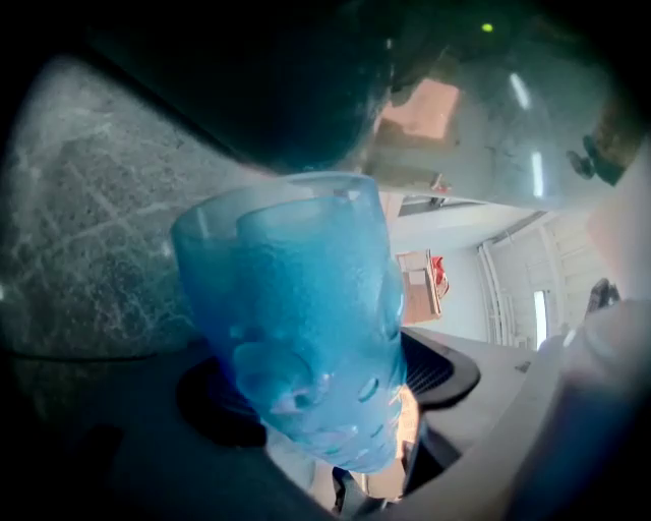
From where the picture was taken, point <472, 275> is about 2.47 metres away.
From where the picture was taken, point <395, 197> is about 0.86 metres away.
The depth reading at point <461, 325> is 2.31 metres.
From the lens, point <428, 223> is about 1.55 metres away.
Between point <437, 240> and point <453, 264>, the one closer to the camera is point <437, 240>.
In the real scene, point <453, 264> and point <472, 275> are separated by 0.51 metres, point to point.
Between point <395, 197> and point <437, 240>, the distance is 1.31 metres.
